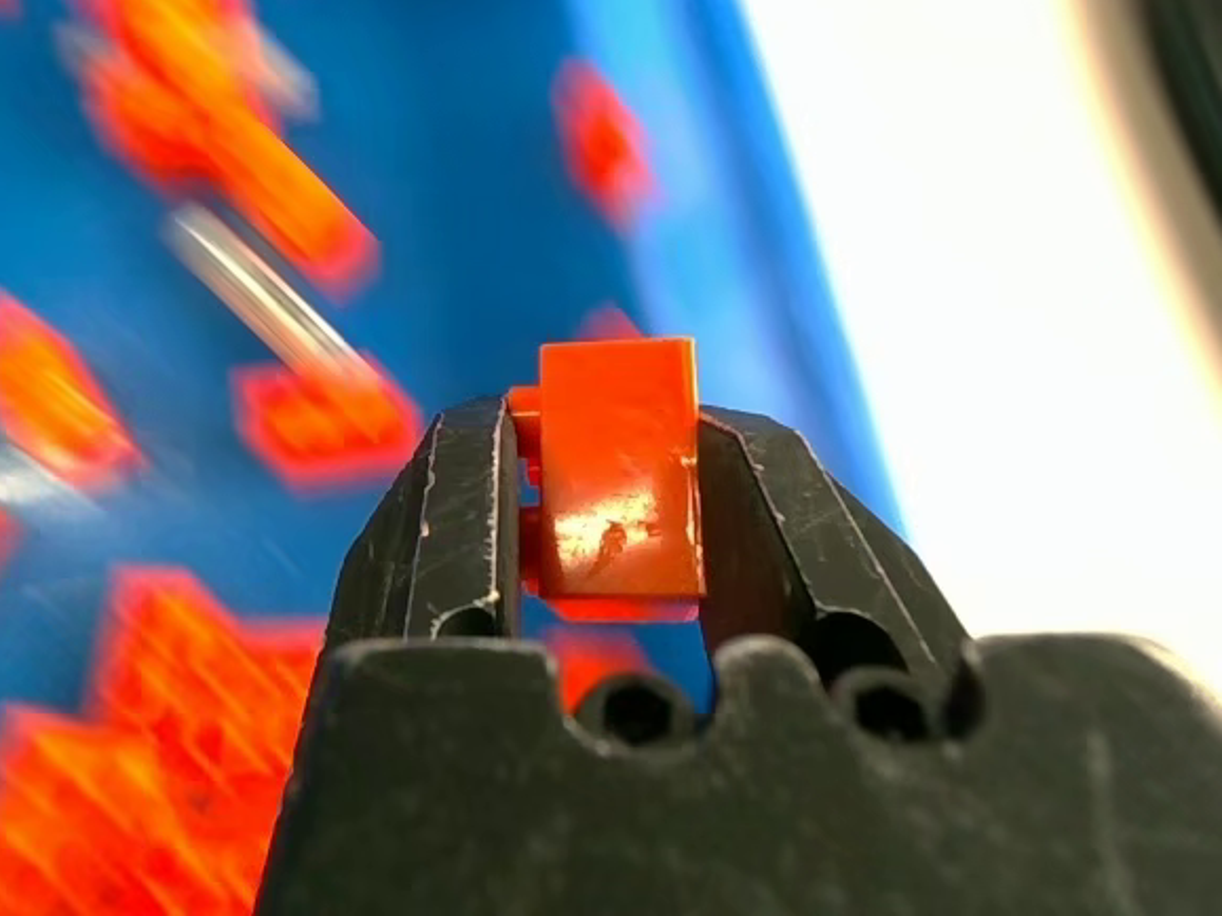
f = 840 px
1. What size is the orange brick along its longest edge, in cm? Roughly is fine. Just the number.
3
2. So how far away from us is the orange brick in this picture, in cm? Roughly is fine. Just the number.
10
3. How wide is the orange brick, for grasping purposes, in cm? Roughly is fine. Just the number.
2
